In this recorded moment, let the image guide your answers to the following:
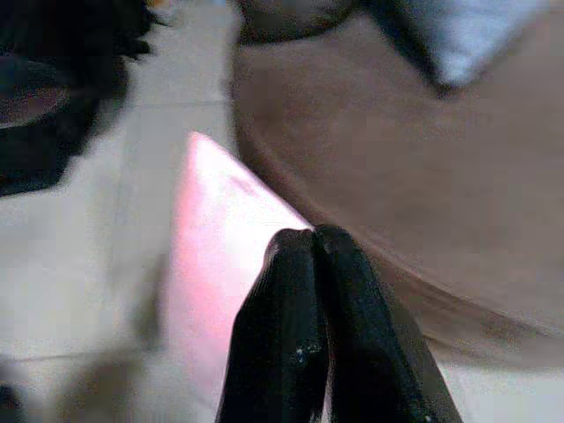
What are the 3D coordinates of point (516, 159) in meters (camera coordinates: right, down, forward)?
(0.203, -0.043, 0.303)

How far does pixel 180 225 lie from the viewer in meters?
0.370

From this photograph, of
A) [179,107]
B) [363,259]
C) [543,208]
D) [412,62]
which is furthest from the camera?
[179,107]

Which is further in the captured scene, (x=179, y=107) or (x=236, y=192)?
(x=179, y=107)

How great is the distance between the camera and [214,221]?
0.336 meters

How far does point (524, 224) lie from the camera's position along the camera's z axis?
0.944 feet

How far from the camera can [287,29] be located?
1.271ft

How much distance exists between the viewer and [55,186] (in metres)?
0.778

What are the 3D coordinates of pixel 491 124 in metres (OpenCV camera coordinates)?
(0.189, -0.076, 0.315)

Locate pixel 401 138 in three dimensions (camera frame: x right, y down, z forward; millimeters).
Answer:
(108, -64, 318)

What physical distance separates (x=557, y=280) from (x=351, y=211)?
6.74 inches

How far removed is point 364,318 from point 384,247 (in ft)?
0.851

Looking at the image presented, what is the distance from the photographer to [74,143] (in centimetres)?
79.1

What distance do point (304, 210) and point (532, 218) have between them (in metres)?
0.191

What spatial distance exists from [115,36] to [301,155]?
2.565 ft

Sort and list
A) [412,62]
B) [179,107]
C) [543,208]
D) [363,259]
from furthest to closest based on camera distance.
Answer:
[179,107], [412,62], [543,208], [363,259]

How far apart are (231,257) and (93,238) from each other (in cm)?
51.5

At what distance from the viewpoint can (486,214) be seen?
0.292 meters

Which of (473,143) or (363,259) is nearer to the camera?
(363,259)

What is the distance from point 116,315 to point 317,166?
1.653 ft

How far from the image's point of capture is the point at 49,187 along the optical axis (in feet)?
2.546

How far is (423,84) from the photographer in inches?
13.28

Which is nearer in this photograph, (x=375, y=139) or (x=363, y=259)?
(x=363, y=259)
